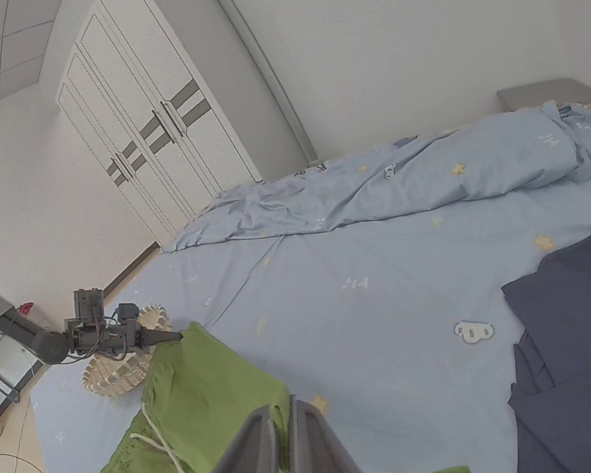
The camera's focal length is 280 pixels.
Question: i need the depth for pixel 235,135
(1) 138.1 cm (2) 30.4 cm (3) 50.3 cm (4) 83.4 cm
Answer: (1)

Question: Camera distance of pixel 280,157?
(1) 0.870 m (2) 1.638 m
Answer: (2)

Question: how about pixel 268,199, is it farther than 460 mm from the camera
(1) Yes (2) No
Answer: (1)

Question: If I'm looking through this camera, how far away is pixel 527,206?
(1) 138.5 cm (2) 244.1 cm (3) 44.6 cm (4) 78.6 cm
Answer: (3)

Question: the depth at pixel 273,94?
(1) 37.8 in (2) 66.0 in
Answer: (2)

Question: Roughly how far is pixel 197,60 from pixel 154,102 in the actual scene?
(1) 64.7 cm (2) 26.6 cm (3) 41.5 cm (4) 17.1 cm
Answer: (3)

